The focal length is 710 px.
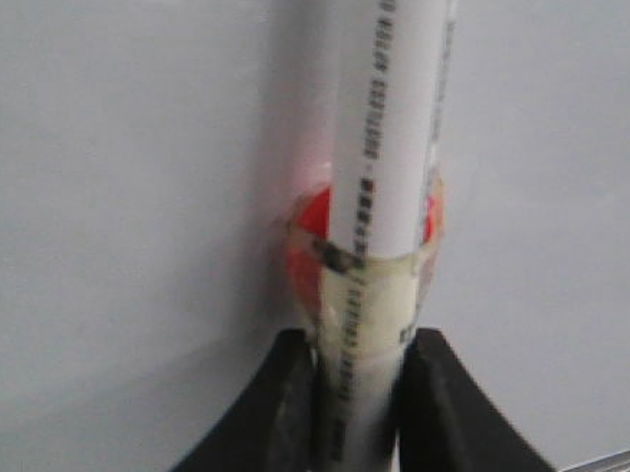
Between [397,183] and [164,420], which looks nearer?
[397,183]

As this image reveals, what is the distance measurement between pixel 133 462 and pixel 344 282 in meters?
0.06

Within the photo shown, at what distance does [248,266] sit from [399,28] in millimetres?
55

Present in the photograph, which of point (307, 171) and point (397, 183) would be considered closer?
point (397, 183)

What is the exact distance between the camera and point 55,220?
11.1 centimetres

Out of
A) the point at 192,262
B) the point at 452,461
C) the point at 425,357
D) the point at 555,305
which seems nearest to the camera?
the point at 452,461

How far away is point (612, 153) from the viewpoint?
0.15m

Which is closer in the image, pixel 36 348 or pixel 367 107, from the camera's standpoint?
pixel 367 107

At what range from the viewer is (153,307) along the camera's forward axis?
12.5 centimetres

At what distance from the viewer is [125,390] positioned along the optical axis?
5.22 inches

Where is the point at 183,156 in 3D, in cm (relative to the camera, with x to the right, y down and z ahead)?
(-2.1, -1.3, 11.3)

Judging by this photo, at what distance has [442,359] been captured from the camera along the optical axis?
103mm

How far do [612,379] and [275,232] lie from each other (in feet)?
0.39

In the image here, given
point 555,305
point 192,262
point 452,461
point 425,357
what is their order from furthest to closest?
point 555,305 → point 192,262 → point 425,357 → point 452,461

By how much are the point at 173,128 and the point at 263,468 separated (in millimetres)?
55

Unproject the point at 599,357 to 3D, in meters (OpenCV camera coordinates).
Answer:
(0.075, 0.032, 0.187)

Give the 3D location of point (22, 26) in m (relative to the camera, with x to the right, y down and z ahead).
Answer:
(-0.038, -0.028, 0.095)

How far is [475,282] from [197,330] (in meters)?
0.06

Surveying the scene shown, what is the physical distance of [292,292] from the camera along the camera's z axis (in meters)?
0.14

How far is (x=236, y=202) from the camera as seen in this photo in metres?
0.12

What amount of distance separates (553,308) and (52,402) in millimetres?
110

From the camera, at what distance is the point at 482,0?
119mm

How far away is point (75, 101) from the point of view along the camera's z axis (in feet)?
0.34
